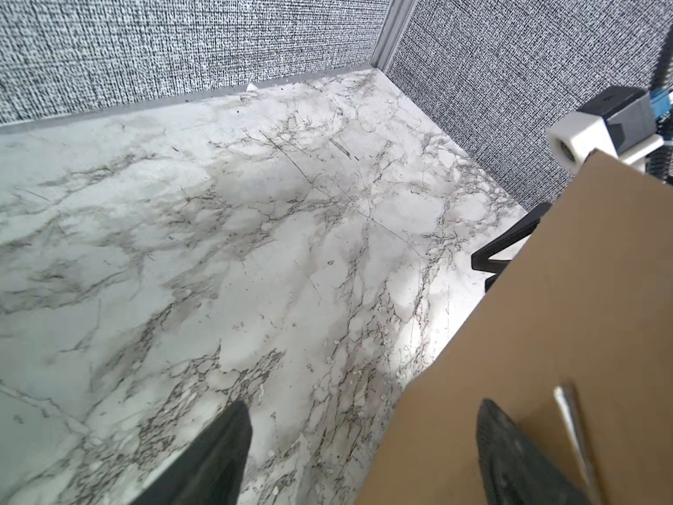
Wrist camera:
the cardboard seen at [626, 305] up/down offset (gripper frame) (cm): up by 3.7
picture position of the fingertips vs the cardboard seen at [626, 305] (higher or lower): lower
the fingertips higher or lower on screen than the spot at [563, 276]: lower
